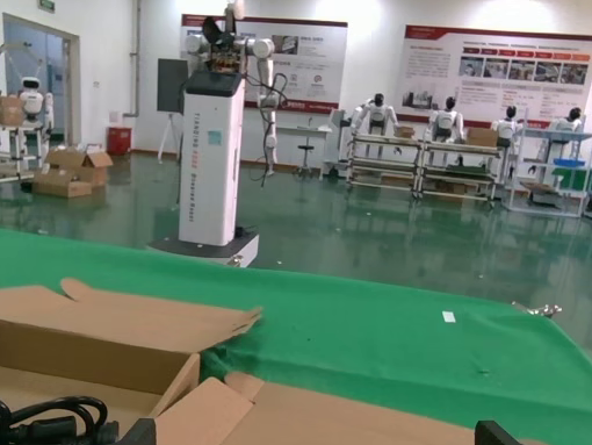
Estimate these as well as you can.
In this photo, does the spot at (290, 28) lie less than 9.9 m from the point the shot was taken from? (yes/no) yes
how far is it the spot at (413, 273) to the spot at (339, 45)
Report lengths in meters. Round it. roughly 4.1 m
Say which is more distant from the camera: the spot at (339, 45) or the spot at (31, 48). the spot at (339, 45)
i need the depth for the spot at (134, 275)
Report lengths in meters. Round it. roughly 0.8 m
